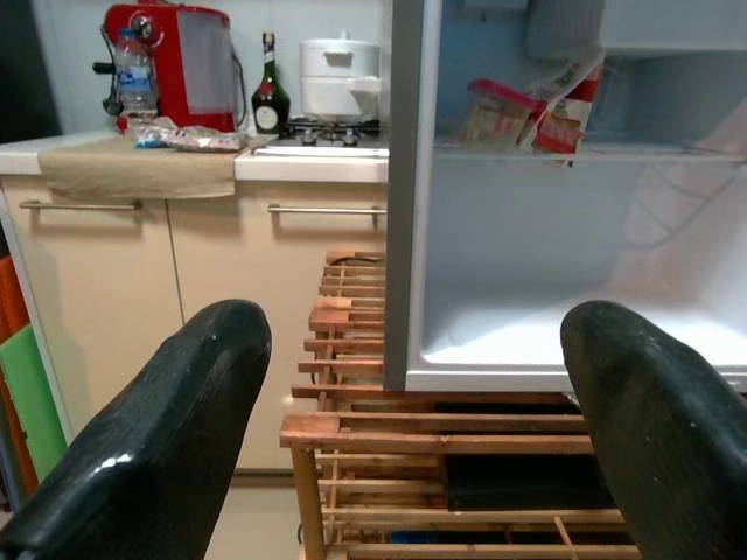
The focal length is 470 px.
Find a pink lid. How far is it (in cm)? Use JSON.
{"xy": [483, 86], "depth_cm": 45.6}
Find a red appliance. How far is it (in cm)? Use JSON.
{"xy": [184, 37], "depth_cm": 101.0}
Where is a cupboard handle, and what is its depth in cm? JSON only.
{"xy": [29, 204], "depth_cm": 83.4}
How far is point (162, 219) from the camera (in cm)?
84.7
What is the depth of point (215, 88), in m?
1.08
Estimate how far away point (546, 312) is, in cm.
56.0
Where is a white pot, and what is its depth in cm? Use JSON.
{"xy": [341, 84], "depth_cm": 101.5}
